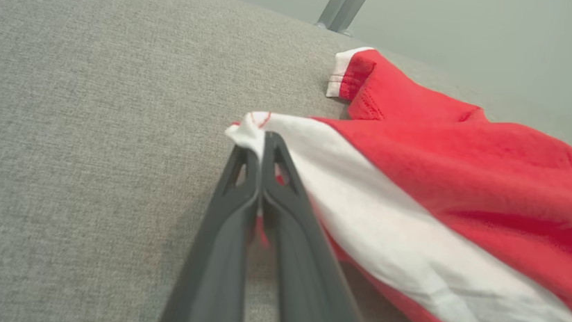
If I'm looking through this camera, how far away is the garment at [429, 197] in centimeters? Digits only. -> 13.0
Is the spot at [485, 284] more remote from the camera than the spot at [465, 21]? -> nope
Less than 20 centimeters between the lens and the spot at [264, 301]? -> yep
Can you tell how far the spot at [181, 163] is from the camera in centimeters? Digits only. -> 16.6
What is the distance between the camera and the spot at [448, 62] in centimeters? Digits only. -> 80.3
